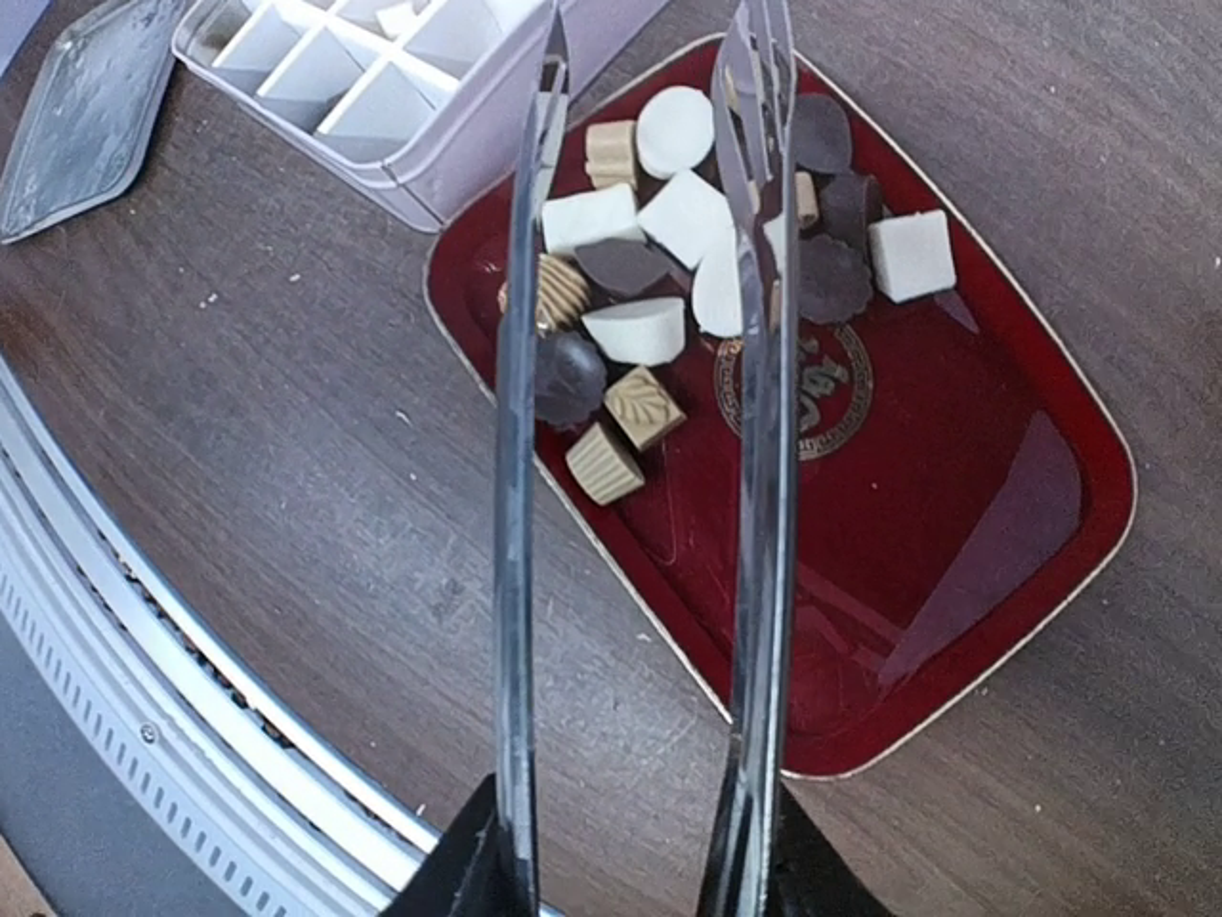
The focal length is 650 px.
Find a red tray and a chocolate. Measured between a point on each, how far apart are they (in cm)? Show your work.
Red tray: pixel (969, 482), depth ≈ 20.5 cm
Chocolate: pixel (621, 266), depth ≈ 21.3 cm
Difference in the image plane ≈ 14.2 cm
Depth difference = 21.3 − 20.5 = 0.8 cm
Distance = √(difference in the image plane² + depth difference²) = √(14.2² + 0.8²) = 14.2 cm
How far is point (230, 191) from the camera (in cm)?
26.1
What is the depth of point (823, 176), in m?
0.202
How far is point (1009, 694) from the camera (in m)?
0.199
